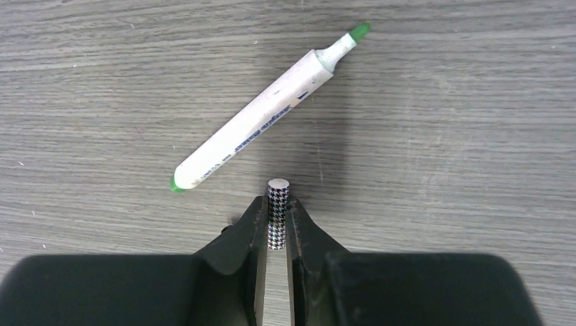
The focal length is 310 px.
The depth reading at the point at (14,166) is 18 cm.
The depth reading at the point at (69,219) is 19 cm.
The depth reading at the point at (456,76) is 11 cm.
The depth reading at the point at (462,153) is 13 cm.
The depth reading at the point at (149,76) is 14 cm.
